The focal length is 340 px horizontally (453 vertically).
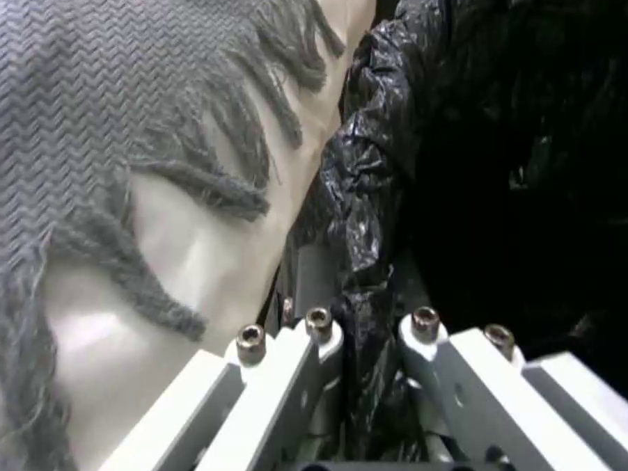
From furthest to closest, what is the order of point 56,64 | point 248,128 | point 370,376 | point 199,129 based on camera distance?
1. point 248,128
2. point 199,129
3. point 56,64
4. point 370,376

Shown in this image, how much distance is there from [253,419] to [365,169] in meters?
0.07

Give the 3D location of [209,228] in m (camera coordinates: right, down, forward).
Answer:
(-0.071, -0.004, 0.234)

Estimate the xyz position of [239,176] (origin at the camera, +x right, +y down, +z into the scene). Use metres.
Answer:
(-0.056, -0.034, 0.260)

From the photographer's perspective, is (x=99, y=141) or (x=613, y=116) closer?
(x=613, y=116)

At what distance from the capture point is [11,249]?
15.6 cm

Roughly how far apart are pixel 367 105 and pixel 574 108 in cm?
11.6

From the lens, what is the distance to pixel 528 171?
17.7 cm

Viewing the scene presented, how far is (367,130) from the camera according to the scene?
0.378 ft

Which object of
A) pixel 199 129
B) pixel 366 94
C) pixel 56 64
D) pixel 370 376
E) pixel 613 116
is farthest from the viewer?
pixel 199 129

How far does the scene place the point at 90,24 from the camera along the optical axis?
0.20 metres

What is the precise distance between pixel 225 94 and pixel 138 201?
9.9cm

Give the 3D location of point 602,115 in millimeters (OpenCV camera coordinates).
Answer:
(139, -43, 160)

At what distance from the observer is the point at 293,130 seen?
0.32m

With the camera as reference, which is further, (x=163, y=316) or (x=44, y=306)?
(x=163, y=316)

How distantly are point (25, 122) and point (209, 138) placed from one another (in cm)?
10.3

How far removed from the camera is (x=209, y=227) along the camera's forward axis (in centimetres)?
23.4

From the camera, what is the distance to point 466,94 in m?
0.15

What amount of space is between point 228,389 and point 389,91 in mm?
87

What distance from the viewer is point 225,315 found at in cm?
23.5

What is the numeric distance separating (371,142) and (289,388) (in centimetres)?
6.8

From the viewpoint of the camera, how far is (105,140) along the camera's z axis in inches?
7.65

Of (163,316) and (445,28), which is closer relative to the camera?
(445,28)
